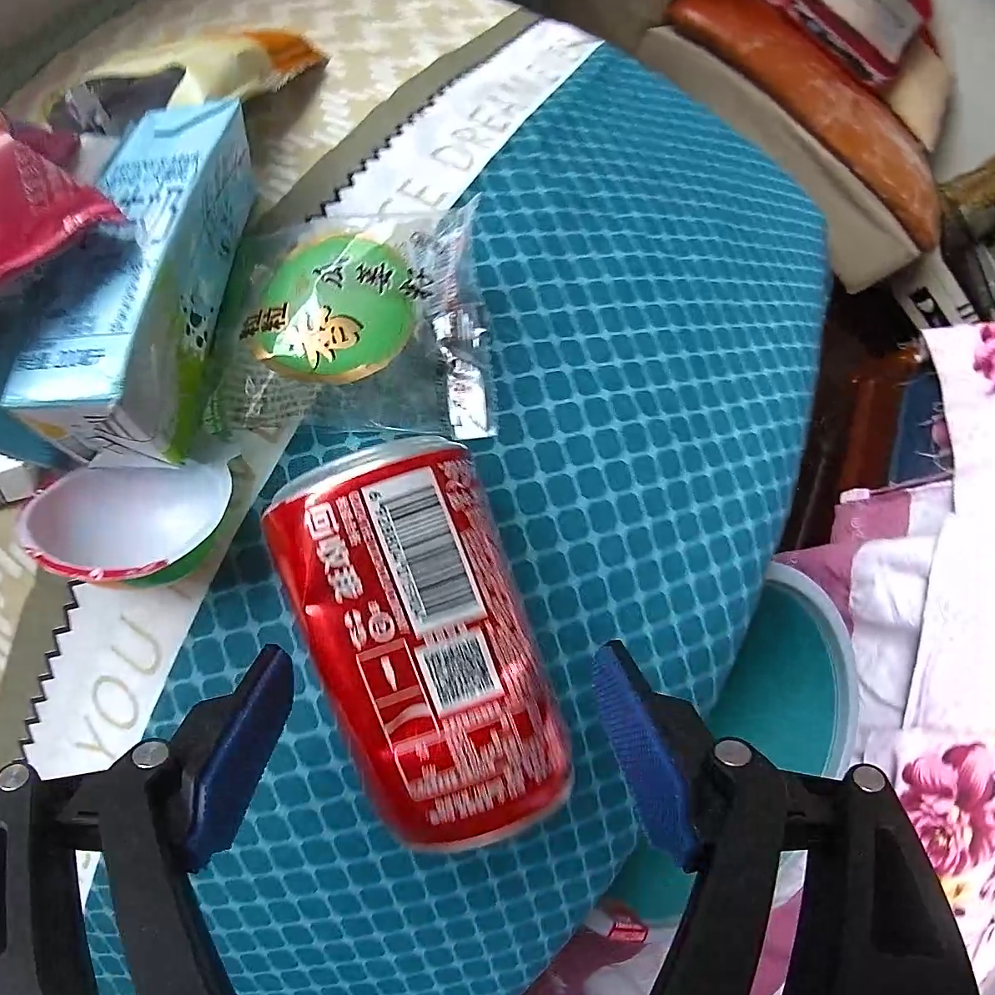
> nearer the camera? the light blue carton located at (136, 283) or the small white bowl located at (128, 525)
The closer one is the light blue carton.
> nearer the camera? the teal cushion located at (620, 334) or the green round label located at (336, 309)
The closer one is the green round label.
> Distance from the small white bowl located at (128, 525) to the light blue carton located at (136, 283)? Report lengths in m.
0.066 m or so.
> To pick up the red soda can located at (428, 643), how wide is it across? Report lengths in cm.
It measures about 4.8 cm.
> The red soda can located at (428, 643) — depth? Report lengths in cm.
Roughly 10.8 cm.
